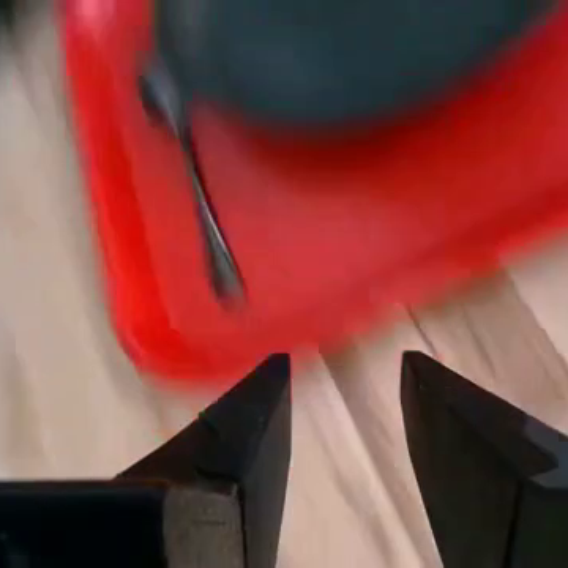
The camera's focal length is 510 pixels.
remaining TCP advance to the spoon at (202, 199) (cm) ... 18.9
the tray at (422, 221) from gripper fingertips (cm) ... 13.8
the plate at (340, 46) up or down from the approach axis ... up
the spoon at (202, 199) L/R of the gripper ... left
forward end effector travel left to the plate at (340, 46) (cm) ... 19.2
